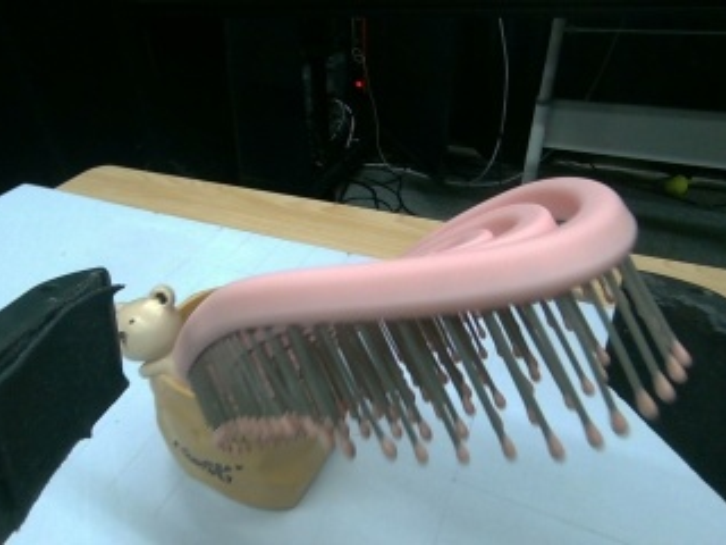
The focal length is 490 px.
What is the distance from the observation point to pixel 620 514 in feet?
0.716

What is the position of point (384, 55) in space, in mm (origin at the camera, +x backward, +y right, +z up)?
(-1799, 75, 787)

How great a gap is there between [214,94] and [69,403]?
140.6 centimetres

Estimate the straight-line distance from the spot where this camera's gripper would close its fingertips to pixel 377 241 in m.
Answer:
0.304

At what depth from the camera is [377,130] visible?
1979 millimetres

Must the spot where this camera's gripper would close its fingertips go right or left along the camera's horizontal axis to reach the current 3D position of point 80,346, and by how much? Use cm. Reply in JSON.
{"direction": "left", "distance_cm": 4.2}

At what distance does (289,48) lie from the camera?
4.412 feet

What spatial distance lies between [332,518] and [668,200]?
1.787 meters

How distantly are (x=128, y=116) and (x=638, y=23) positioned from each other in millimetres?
1408

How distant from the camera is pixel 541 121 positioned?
149.5cm

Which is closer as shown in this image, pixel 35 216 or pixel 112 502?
pixel 112 502

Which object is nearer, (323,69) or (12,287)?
(12,287)

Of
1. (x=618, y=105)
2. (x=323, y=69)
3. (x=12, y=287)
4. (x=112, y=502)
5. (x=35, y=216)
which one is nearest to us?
(x=112, y=502)

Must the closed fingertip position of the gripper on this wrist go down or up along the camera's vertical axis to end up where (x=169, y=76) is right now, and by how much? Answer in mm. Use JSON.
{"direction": "up", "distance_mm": 560}

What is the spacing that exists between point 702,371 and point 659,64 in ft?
5.216

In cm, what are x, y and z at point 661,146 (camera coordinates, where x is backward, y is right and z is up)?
(-144.4, 82.6, 35.1)

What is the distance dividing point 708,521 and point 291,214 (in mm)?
363

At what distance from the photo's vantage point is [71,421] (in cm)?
7.1

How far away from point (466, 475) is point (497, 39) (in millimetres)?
1491

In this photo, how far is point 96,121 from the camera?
1.291 metres

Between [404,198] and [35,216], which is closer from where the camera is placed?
[35,216]

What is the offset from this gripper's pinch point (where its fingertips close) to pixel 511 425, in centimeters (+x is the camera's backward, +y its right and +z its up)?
(-14.2, 7.5, -7.0)

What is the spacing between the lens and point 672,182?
1.655 meters

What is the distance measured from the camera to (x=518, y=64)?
1474 mm

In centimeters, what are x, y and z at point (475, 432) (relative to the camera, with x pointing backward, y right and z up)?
(-25.2, 5.5, -8.0)

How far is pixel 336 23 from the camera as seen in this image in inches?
71.58

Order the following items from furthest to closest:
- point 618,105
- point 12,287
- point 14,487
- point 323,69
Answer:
point 323,69 > point 618,105 > point 12,287 > point 14,487
